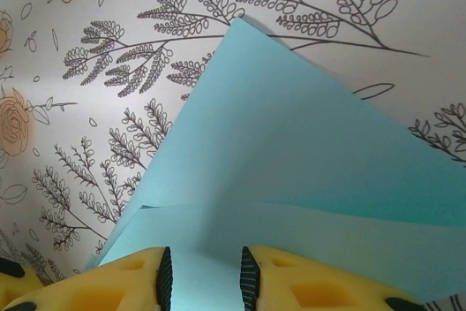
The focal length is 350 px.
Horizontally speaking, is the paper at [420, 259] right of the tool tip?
yes

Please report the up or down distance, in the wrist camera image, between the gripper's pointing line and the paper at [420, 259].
In the eye-in-hand camera, the up/down gap between the gripper's aim and the paper at [420, 259] is 1.6 cm up.

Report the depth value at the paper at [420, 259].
The camera depth at the paper at [420, 259] is 7.2 cm.

